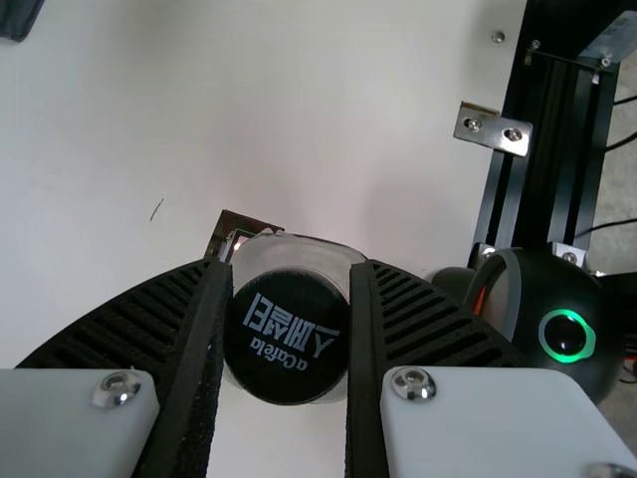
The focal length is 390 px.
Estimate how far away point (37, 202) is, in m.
0.35
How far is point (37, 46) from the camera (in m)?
0.37
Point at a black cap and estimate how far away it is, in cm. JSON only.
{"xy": [286, 333], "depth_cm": 11.4}
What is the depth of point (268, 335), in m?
0.11
